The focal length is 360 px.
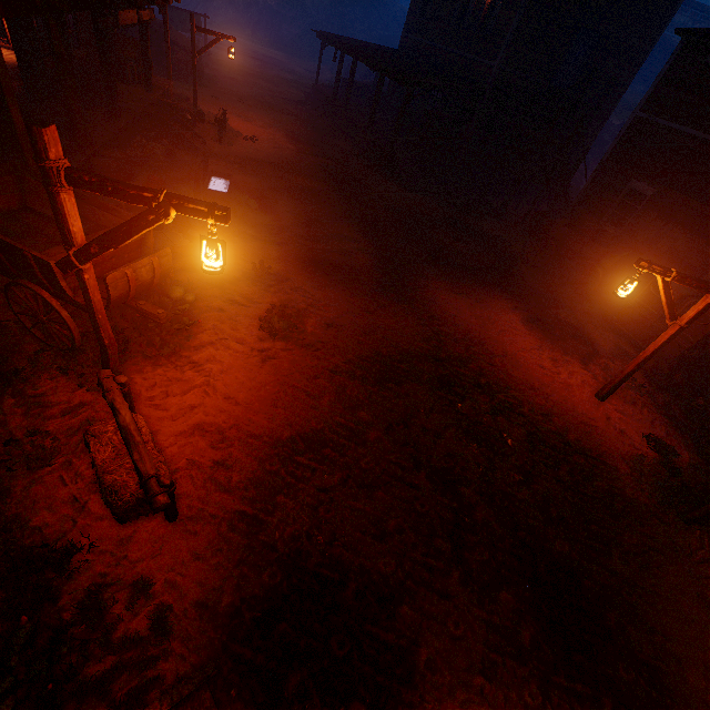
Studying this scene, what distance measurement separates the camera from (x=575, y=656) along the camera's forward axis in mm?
4262

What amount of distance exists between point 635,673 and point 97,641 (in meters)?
5.98

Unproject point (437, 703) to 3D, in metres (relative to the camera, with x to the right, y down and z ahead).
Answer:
(0.84, 3.56, 3.62)

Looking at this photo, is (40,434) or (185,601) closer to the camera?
(185,601)

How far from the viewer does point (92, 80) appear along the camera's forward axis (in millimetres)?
10859

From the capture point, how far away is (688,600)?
518 centimetres

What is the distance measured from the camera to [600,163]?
1338cm

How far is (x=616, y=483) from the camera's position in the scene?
6484 mm

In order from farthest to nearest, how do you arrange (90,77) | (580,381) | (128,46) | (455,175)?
(455,175) > (128,46) > (90,77) > (580,381)

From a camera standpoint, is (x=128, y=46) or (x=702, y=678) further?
(x=128, y=46)

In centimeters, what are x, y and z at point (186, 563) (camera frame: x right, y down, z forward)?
(-186, 230, 392)

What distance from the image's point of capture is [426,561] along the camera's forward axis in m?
4.59

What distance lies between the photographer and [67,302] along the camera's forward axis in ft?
16.2

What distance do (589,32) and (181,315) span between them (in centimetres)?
2628

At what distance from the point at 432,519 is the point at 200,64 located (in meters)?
26.6

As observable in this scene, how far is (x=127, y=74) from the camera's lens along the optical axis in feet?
41.3

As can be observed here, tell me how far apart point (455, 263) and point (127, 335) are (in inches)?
373

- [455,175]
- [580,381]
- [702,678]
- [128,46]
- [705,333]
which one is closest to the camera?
[702,678]

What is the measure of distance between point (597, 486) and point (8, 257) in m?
9.71

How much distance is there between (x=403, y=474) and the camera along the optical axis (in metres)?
5.45

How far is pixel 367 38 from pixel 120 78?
48619 millimetres

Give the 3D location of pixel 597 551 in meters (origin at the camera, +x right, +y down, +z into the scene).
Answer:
(3.66, 2.97, 5.36)

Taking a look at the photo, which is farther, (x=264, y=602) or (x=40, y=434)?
(x=40, y=434)
